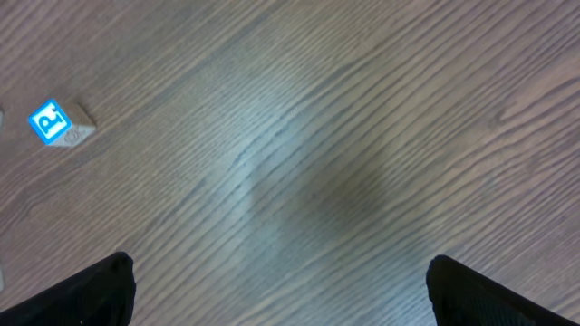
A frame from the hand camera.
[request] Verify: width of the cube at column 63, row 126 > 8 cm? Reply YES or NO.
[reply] NO.
